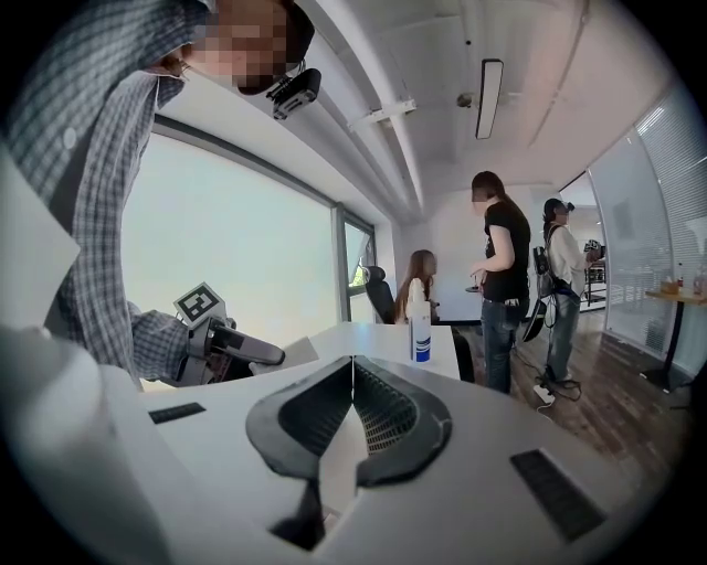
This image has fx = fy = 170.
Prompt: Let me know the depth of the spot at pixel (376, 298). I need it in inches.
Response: 53.1

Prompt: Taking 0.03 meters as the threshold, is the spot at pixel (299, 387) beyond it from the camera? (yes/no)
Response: Yes.

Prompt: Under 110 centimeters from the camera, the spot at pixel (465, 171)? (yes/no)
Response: No.

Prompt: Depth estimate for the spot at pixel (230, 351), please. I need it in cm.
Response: 18.1

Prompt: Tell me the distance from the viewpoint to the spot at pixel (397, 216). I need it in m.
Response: 2.607

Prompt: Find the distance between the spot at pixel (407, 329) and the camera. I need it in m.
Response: 0.742

